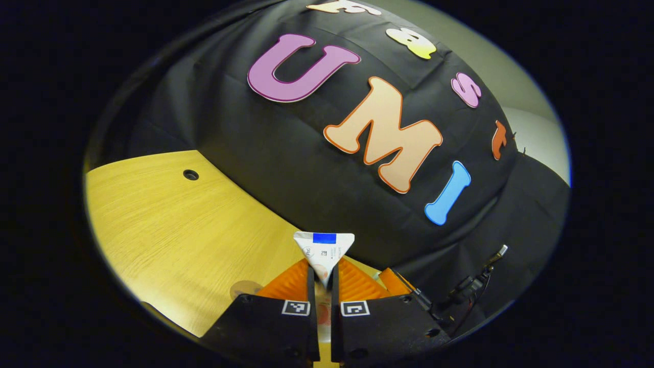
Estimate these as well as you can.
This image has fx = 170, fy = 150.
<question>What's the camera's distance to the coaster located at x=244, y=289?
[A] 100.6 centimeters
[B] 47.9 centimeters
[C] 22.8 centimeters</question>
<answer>C</answer>
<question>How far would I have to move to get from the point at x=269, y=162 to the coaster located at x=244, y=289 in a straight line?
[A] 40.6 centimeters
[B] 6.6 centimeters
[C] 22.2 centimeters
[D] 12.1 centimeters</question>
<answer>A</answer>
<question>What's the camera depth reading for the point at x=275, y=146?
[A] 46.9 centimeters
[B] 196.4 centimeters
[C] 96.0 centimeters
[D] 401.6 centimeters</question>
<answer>A</answer>
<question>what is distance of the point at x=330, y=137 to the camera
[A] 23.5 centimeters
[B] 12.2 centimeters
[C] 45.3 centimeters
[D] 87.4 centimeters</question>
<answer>C</answer>
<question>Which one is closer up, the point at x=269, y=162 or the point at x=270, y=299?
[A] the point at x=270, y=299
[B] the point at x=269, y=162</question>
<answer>A</answer>
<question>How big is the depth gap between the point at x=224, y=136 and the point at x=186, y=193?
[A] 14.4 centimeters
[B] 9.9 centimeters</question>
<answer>A</answer>
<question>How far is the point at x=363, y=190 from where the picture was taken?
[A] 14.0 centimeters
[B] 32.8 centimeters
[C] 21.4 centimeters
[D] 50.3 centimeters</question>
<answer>D</answer>
